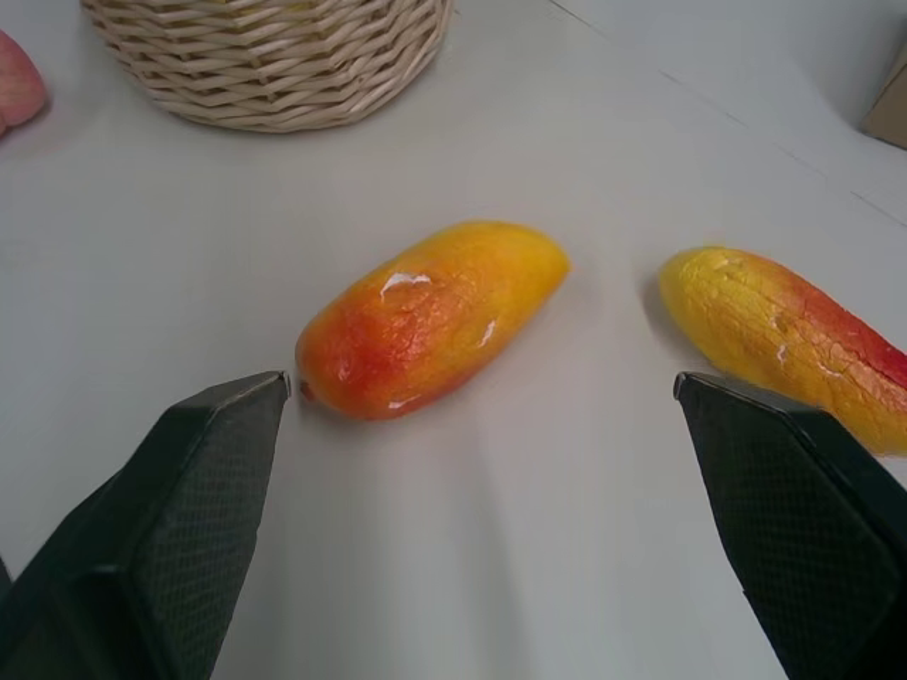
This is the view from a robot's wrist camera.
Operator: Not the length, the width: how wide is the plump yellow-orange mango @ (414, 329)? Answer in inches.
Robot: Roughly 2.1 in.
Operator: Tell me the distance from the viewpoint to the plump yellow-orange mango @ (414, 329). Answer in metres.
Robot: Its depth is about 0.198 m.
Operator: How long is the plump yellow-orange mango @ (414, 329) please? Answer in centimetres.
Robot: 11.0 cm.
